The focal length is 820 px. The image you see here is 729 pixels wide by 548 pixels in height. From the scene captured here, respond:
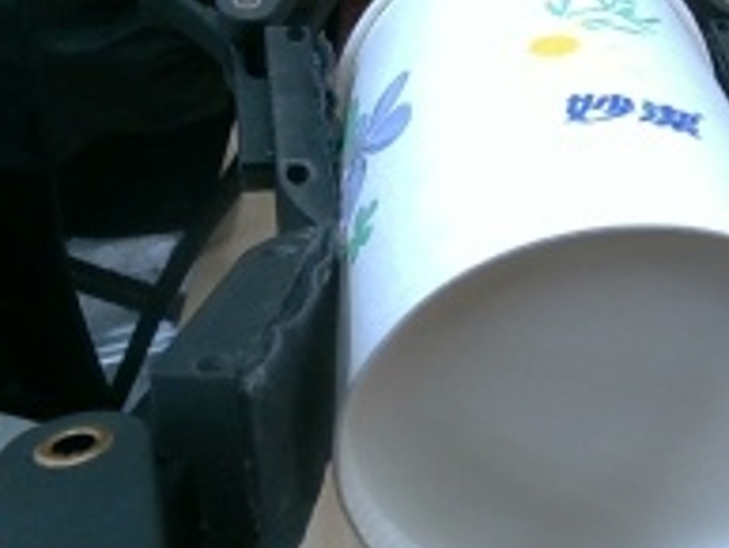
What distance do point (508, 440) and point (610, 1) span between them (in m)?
0.05

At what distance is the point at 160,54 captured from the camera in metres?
0.30

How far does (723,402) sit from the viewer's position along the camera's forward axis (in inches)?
2.92

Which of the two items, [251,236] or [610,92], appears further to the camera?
[251,236]

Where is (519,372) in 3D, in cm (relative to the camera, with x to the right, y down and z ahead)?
(1.4, 0.9, 7.5)

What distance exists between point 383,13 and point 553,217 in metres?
0.06

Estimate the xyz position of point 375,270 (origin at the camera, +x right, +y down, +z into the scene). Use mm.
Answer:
(1, 0, 80)

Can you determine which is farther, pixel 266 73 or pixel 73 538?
pixel 266 73

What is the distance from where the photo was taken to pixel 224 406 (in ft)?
0.23

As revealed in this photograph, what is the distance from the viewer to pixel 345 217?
95mm

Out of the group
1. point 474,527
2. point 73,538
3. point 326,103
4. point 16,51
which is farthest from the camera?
point 16,51

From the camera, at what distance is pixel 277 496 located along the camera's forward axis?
7.6 cm

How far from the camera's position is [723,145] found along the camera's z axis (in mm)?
76

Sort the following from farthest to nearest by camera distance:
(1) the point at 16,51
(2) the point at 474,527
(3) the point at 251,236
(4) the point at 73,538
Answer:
(3) the point at 251,236 → (1) the point at 16,51 → (2) the point at 474,527 → (4) the point at 73,538

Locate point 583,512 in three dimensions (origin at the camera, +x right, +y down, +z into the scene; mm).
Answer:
(22, 24, 81)

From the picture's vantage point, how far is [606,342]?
72mm

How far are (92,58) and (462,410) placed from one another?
268 mm

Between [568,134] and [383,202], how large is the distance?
0.068 feet

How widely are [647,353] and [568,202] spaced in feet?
0.05

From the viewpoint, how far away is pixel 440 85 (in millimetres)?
90

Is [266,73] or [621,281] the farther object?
[266,73]

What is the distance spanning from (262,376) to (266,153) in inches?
2.54

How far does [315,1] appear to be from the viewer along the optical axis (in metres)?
0.15
